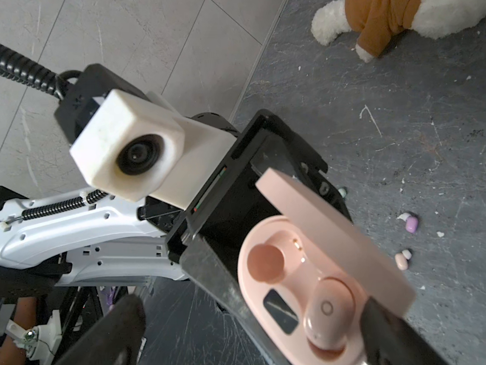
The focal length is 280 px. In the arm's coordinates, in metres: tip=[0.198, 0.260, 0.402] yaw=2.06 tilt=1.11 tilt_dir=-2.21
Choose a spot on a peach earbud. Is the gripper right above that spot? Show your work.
Peach earbud: pixel (330, 306)
Where the gripper would land: (285, 307)
Offset right in the picture: about 0.018 m
Offset up in the picture: about 0.000 m
Picture right, in the arm's axes = (cos(yaw), sin(yaw)) = (cos(2.06), sin(2.06)) = (-0.470, 0.883)
Picture up, in the arm's axes = (-sin(yaw), cos(yaw)) = (-0.883, -0.470)
Move = offset right * picture right + offset up * picture up = 0.018 * (-0.470, 0.883) + 0.000 * (-0.883, -0.470) = (-0.008, 0.016) m
Target = tip + move = (0.198, 0.260) + (-0.008, 0.016) = (0.190, 0.276) m
Distance to move = sqrt((-0.008)^2 + 0.016^2) = 0.018 m
Lined up (within 0.02 m)? 0.018 < 0.02, so yes
